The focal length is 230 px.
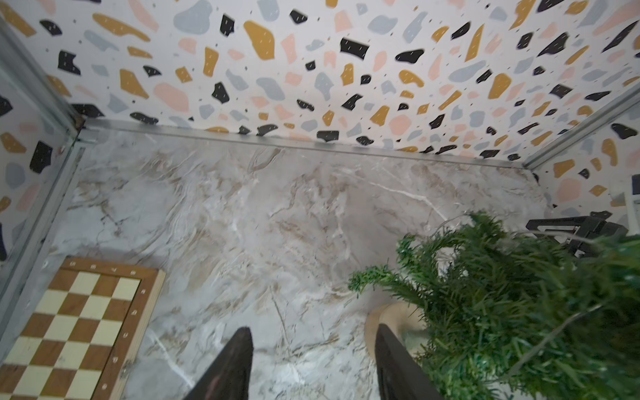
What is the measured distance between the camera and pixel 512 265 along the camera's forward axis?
20.6 cm

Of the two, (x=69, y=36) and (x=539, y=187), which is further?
(x=539, y=187)

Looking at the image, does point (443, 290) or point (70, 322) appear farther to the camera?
point (70, 322)

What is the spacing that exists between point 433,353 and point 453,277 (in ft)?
0.283

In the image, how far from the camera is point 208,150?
472mm

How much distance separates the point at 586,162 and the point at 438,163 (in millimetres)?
392

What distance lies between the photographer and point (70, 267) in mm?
302

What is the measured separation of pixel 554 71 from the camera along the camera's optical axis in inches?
19.12

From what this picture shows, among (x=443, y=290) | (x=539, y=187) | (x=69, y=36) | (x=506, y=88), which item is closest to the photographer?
(x=443, y=290)

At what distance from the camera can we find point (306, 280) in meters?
0.399

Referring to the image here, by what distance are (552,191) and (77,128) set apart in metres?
1.196

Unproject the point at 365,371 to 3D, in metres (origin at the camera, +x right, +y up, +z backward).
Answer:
(0.071, -0.253, -0.356)

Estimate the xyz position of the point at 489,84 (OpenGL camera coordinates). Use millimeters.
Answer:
(356, 226, -497)

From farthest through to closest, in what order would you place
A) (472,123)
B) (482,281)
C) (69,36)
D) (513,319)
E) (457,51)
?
1. (472,123)
2. (457,51)
3. (69,36)
4. (482,281)
5. (513,319)

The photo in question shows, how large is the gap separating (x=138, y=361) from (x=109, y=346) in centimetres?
4.3

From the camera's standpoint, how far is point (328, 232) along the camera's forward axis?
1.483ft

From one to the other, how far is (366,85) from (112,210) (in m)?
0.506

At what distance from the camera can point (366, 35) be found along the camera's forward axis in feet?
1.283

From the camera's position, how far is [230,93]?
0.444m

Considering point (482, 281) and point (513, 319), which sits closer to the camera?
point (513, 319)

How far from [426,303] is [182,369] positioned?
332 millimetres

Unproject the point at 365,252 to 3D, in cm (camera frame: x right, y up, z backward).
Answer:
(8.9, -9.8, -45.1)

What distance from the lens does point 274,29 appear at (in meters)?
0.366
